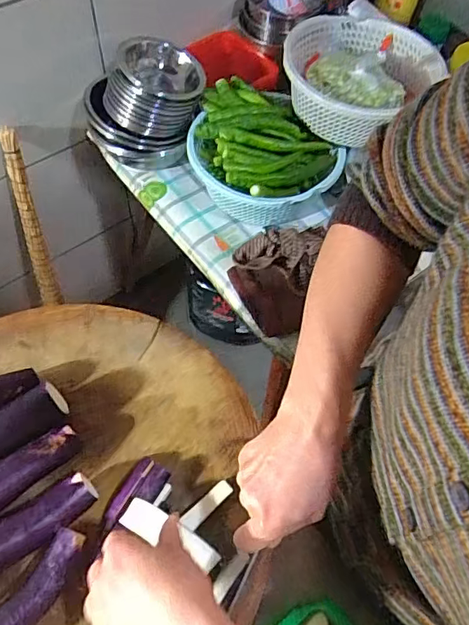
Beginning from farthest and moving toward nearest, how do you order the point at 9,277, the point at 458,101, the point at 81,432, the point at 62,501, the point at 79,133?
the point at 9,277 → the point at 79,133 → the point at 81,432 → the point at 62,501 → the point at 458,101

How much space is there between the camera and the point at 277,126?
0.866m

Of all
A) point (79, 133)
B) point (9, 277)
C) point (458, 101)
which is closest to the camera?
point (458, 101)

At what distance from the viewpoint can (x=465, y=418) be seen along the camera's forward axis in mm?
263

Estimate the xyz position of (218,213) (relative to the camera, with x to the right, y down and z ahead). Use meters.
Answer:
(-0.029, -0.182, 0.924)

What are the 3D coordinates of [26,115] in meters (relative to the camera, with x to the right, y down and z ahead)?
(-0.389, -0.368, 0.935)

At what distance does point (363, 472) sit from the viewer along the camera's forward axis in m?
0.447

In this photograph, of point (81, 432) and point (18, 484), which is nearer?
point (18, 484)

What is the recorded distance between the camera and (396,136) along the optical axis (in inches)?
14.25

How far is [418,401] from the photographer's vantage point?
301mm

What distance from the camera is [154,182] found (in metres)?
0.962

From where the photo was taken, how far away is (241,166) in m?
0.825

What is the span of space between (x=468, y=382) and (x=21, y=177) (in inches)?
36.29

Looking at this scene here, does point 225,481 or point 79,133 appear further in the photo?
point 79,133

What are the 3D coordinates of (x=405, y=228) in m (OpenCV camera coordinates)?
(0.132, -0.065, 0.386)

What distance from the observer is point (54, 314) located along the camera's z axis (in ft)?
1.837

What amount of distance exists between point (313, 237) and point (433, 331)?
0.565 metres

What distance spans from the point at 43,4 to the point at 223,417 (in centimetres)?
75.3

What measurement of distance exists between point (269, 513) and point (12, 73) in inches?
33.67

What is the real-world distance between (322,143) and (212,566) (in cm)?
69.8

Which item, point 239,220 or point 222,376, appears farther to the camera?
point 239,220

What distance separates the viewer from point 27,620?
1.294ft

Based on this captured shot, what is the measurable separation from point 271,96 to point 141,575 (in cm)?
83.7
